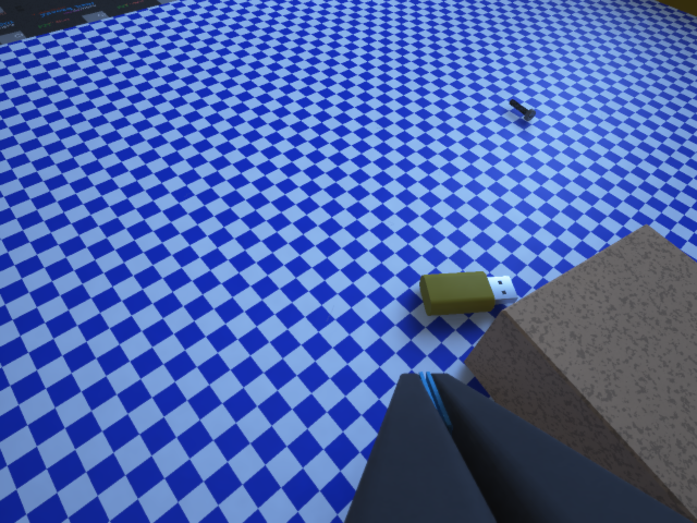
depth reading for the bolt at (x=523, y=110) - 274 mm
axial distance tip to the plug at (x=464, y=292) - 59 mm
the bolt at (x=523, y=110) side relative to gripper (left/right) - right
point (x=680, y=37) along-axis offset from the fingertips - 283 mm
range to the box at (x=609, y=364) from gripper tips - 57 mm
the plug at (x=464, y=292) horizontal offset from tool tip - right by 27 mm
pre-approach fingertip alignment for point (x=680, y=37) - right by 268 mm and up by 183 mm
